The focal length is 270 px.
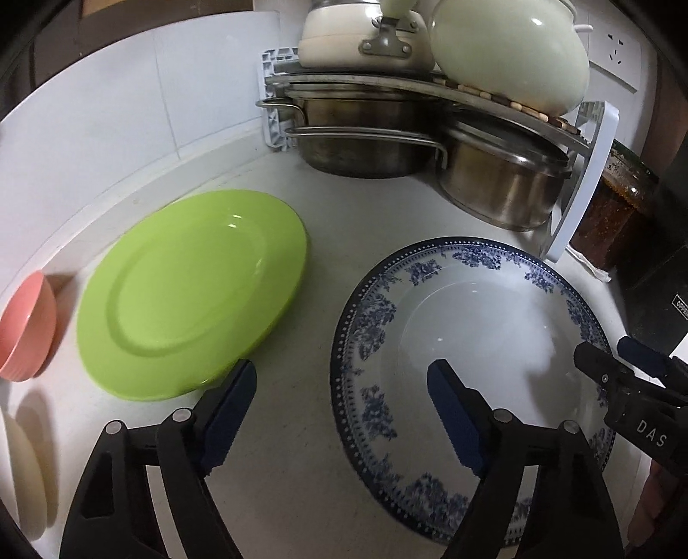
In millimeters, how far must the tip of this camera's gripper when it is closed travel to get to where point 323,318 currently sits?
45

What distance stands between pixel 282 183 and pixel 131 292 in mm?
207

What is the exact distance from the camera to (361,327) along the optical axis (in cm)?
15.1

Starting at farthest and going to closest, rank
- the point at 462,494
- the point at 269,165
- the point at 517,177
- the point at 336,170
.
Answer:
the point at 269,165
the point at 336,170
the point at 517,177
the point at 462,494

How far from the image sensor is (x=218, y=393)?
81 mm

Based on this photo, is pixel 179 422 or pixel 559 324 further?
pixel 559 324

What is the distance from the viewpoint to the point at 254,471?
0.109 m

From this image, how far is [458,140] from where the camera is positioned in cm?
20.1

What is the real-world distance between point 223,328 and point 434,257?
0.509ft

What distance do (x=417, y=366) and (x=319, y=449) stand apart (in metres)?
0.072

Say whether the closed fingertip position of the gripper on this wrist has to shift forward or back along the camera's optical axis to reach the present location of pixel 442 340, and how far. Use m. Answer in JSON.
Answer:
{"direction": "forward", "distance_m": 0.024}

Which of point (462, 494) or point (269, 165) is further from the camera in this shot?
point (269, 165)

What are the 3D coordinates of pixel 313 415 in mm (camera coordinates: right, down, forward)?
(-15, 66, 130)

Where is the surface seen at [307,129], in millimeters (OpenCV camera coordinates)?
(-33, -162, 225)

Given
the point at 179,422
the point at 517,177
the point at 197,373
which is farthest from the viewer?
the point at 517,177

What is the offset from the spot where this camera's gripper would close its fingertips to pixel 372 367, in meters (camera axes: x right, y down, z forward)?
(0.017, 0.005, 0.008)

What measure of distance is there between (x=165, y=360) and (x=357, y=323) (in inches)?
4.90

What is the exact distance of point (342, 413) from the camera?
4.65 inches

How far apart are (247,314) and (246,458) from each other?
86 millimetres

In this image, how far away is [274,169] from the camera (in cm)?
31.9

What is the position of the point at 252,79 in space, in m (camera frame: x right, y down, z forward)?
(-0.126, -0.303, 0.270)

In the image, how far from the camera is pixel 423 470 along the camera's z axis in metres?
0.102

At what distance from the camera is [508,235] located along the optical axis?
0.750 feet

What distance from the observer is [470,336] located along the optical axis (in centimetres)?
15.6

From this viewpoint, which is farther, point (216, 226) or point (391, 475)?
point (216, 226)

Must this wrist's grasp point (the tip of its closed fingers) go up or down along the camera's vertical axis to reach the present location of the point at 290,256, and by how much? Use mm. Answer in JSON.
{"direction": "up", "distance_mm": 60}

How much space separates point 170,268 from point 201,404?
0.566 feet
